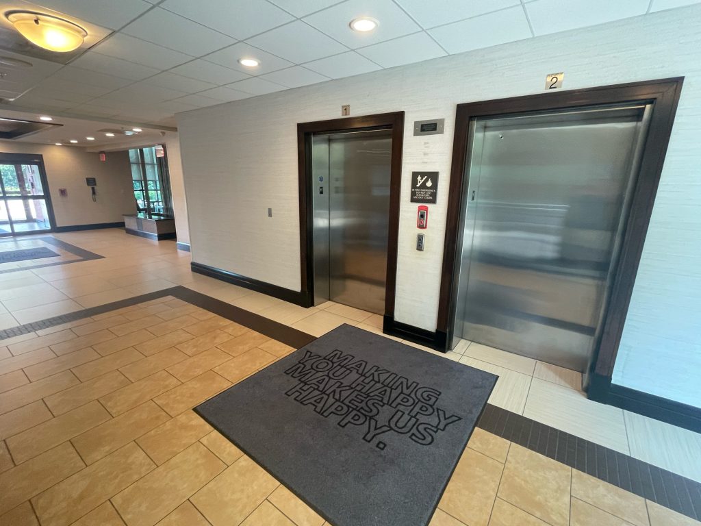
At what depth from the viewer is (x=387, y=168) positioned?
3771 millimetres

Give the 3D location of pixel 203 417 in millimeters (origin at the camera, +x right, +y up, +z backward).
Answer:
(-1112, -1170, -2348)

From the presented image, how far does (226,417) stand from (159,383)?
83 centimetres

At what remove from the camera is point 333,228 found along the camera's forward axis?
4414 millimetres

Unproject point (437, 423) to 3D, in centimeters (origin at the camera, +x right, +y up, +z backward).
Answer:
(65, -120, -231)

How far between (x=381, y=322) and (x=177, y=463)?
102 inches

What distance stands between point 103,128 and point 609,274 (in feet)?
29.8

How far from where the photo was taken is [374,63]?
2.99 m

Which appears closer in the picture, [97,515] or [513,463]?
[97,515]

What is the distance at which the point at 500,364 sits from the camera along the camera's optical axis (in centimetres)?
311

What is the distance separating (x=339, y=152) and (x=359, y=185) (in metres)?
0.52

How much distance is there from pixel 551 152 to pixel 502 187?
0.48 m

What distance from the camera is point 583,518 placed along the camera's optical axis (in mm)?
1660

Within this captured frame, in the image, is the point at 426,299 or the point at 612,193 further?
the point at 426,299

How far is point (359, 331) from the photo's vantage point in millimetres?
3760

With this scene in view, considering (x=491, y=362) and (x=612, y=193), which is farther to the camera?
(x=491, y=362)

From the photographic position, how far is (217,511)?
1675 mm

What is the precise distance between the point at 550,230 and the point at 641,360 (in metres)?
1.24

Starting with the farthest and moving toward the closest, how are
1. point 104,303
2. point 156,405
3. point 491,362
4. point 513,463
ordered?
1. point 104,303
2. point 491,362
3. point 156,405
4. point 513,463

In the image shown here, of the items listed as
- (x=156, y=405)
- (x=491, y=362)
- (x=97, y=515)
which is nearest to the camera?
(x=97, y=515)

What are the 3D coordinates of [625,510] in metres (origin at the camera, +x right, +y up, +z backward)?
(1.51, -1.36, -1.71)

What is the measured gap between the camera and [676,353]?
230cm

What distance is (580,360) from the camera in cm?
295
